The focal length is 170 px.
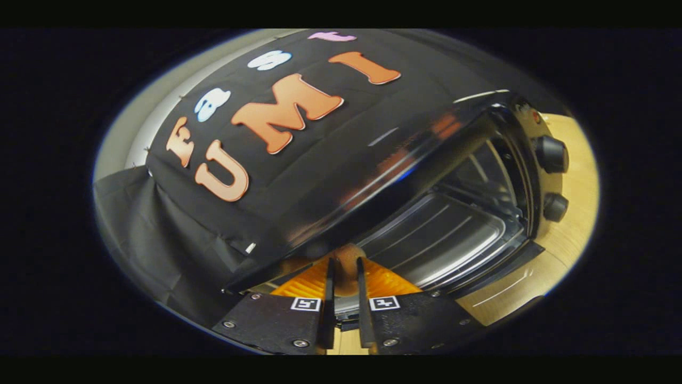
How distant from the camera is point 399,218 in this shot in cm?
27.5

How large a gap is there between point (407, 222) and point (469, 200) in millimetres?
107

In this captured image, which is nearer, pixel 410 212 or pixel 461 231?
pixel 461 231

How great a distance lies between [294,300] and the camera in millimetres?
72

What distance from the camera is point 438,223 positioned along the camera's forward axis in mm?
196

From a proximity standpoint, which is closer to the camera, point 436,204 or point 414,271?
point 414,271

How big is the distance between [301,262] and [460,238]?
0.155 meters

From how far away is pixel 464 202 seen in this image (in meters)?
0.180

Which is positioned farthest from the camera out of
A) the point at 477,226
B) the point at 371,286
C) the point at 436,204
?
the point at 436,204

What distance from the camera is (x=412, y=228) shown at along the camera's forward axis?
0.766ft

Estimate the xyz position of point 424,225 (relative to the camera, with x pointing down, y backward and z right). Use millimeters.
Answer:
(41, -216, 106)

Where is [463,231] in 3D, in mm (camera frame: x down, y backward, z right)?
(39, -153, 125)

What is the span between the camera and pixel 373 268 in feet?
0.392

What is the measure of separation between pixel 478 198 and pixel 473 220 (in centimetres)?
2.9

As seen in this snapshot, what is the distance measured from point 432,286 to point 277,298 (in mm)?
144

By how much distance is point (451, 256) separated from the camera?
142 millimetres

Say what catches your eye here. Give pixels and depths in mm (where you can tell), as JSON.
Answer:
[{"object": "metal tray", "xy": [442, 234], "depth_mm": 176}, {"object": "toaster oven", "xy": [405, 176]}]

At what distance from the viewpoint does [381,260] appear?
0.221 meters
